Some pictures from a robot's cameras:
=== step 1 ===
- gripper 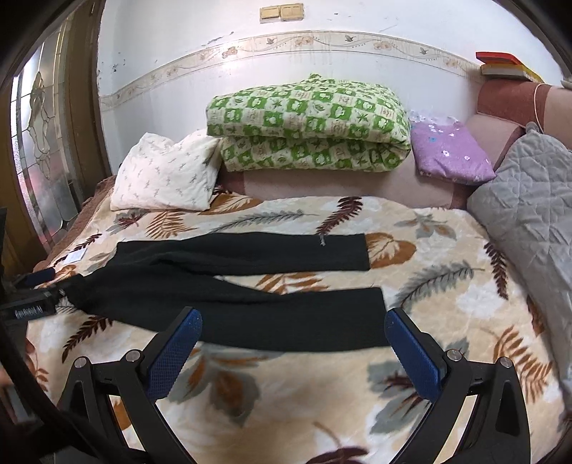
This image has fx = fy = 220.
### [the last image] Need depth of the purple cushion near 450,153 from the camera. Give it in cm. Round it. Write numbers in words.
forty-seven centimetres

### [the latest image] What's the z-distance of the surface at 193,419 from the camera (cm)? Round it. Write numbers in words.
sixteen centimetres

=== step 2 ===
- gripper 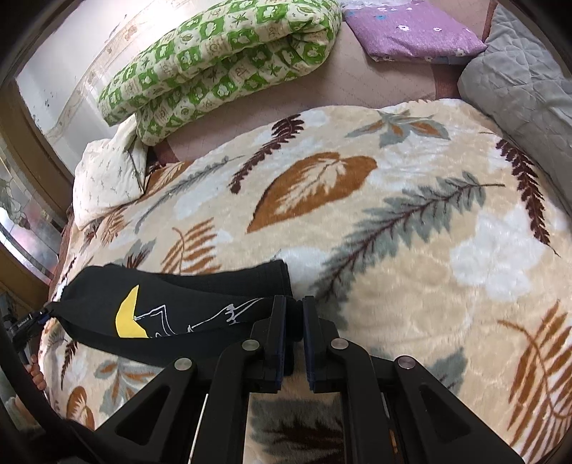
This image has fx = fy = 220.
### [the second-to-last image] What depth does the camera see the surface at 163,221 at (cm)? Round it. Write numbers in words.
fifty-two centimetres

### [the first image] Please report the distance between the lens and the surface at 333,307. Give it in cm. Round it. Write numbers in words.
twenty-eight centimetres

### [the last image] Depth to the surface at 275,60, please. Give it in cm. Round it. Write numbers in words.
twenty-seven centimetres

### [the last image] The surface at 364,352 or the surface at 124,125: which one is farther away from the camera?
the surface at 124,125

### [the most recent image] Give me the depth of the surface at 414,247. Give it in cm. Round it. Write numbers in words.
sixteen centimetres

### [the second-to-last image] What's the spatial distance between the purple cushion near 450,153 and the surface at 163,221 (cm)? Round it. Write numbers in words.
eighty-three centimetres

